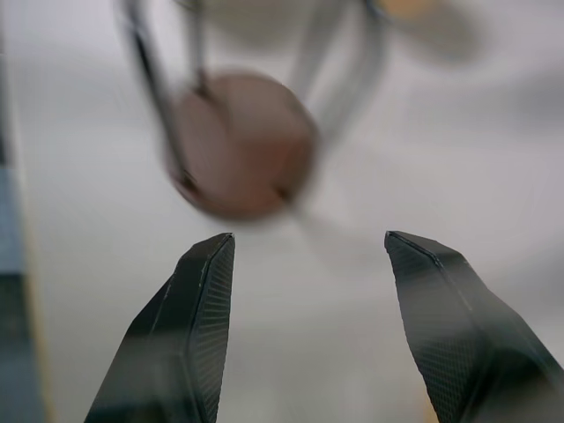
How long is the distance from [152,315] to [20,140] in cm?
21.7

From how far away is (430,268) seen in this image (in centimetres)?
7.7

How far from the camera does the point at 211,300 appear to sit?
0.241 ft

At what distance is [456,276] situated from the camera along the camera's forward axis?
0.07m

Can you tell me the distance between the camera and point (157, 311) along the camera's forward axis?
0.07 m

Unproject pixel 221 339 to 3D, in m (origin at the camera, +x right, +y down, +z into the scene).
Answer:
(-0.013, 0.030, 0.081)

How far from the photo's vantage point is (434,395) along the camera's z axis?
0.07 metres

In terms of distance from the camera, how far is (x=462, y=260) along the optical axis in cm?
7.5

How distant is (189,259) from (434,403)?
62 millimetres

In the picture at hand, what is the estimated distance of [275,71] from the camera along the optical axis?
10.16 inches

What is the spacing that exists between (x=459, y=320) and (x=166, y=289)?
0.06 m

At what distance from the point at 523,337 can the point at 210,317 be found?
0.190 feet

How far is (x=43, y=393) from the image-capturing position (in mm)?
195

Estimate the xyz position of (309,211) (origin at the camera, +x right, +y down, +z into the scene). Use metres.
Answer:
(0.023, -0.001, 0.240)

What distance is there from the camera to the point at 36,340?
0.20m

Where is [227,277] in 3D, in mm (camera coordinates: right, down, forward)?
(-13, 17, 92)

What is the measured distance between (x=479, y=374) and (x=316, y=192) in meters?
0.19
